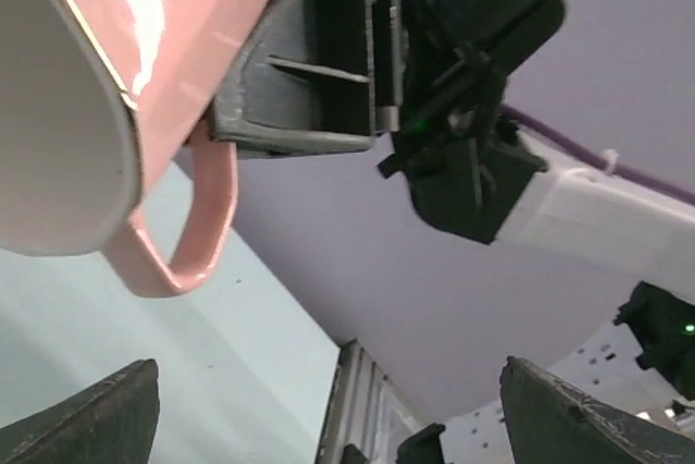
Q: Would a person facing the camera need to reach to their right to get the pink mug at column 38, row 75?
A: Yes.
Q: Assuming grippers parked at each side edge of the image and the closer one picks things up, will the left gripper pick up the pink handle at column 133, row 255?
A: Yes.
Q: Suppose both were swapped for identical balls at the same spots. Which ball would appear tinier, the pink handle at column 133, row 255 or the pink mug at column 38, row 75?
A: The pink handle.
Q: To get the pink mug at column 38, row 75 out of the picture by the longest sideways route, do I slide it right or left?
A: Right.
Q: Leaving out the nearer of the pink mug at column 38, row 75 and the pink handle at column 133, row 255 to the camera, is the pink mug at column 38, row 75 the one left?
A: No.
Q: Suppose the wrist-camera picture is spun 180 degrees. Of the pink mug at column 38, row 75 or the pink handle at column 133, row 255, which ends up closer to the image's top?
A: The pink handle.
